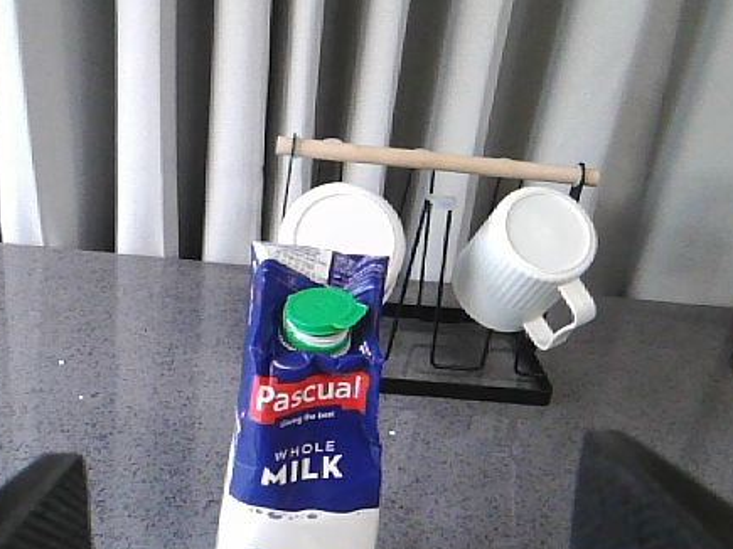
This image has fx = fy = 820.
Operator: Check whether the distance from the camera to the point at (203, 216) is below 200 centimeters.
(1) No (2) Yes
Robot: 2
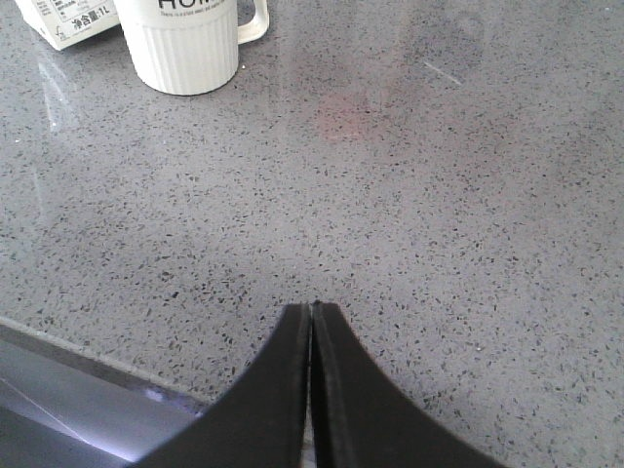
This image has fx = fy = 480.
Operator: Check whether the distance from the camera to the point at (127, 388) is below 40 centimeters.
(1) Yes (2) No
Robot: 1
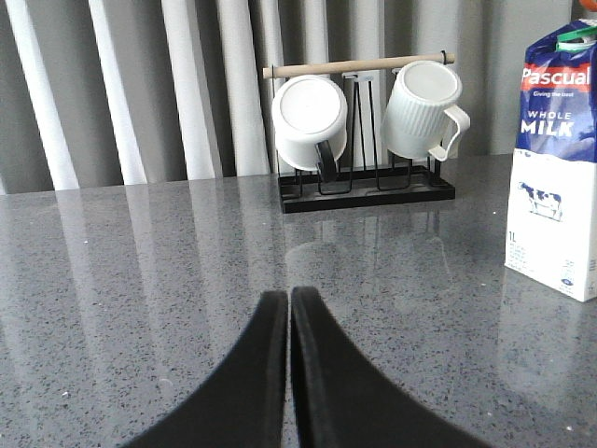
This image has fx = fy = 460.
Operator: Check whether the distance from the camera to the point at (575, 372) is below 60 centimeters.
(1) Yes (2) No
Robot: 1
